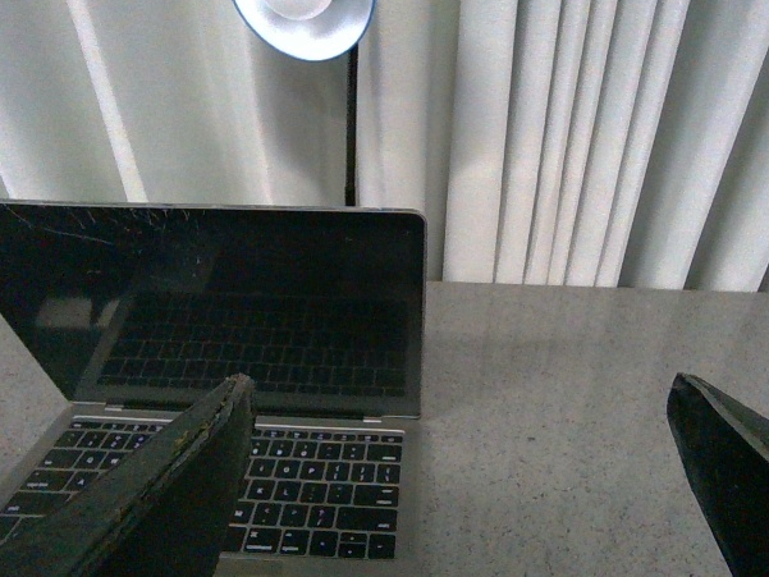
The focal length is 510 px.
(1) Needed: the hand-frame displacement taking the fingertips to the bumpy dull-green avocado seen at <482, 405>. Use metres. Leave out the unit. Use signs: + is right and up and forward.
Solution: not in the image
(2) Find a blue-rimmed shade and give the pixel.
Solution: <311, 40>
